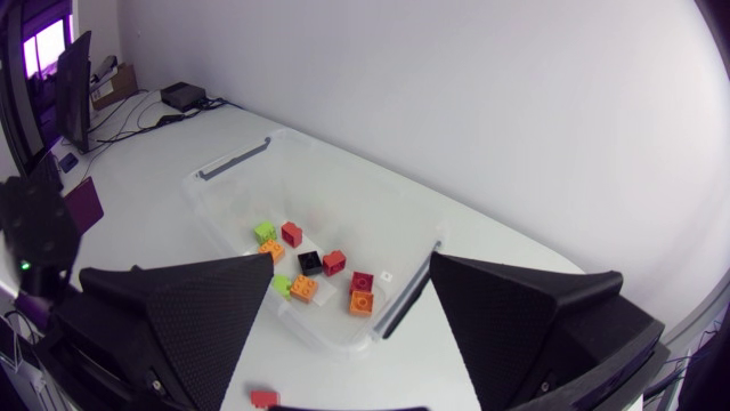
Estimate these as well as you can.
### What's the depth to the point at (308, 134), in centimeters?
72.6 centimeters

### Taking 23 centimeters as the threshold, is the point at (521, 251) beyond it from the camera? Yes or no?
yes

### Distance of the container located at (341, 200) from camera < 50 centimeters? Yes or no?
yes

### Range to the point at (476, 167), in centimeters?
51.9 centimeters

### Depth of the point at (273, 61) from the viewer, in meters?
0.642 meters

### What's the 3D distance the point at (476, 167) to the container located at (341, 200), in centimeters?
33.1 centimeters

